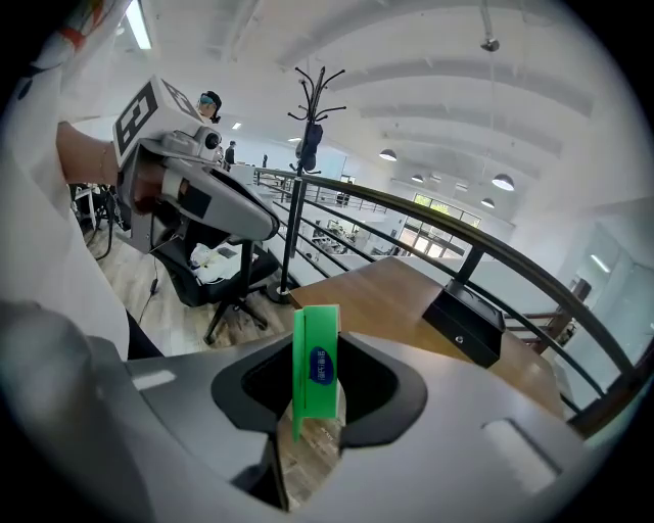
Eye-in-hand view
Distance from the surface at (453, 229) to the surface at (294, 274)?
(A) 1.35 meters
(B) 2.65 meters
(A) 1.35 meters
Which one is farther, camera-wise: the surface at (327, 152) or the surface at (394, 292)?
(A) the surface at (327, 152)
(B) the surface at (394, 292)
(A) the surface at (327, 152)
The surface at (225, 338) is how far from the surface at (394, 292)?
(A) 0.17 meters
(B) 0.31 meters
(C) 1.06 meters
(D) 0.58 meters
(C) 1.06 meters
Which one is more distant from the lens: the surface at (459, 271) or the surface at (225, 338)?
(A) the surface at (225, 338)
(B) the surface at (459, 271)
(A) the surface at (225, 338)
Give me the depth of the surface at (294, 274).
(A) 1.55 meters
(B) 2.40 meters
(C) 0.99 meters
(D) 0.64 meters
(A) 1.55 meters
What's farther from the viewpoint: the surface at (453, 229) or the surface at (334, 129)?
(A) the surface at (334, 129)
(B) the surface at (453, 229)
(A) the surface at (334, 129)
Give me the direct distance from the surface at (334, 129) to the surface at (327, 152).
(A) 0.60 meters
(B) 1.68 meters
(C) 2.80 meters
(D) 1.00 meters
(D) 1.00 meters
